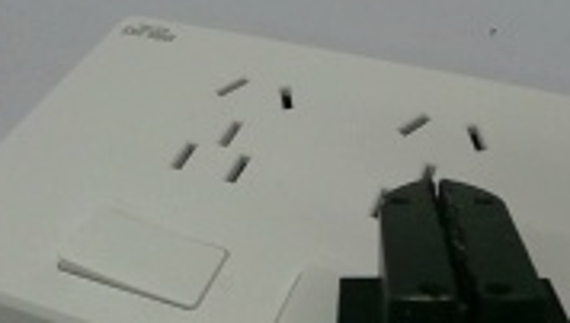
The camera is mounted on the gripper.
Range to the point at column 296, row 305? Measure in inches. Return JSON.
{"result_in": 4.7}
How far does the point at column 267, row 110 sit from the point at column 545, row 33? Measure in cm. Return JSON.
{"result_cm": 9.8}
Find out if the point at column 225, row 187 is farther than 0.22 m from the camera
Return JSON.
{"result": false}
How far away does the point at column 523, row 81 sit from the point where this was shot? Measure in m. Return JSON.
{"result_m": 0.189}
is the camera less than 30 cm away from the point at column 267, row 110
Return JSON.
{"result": true}
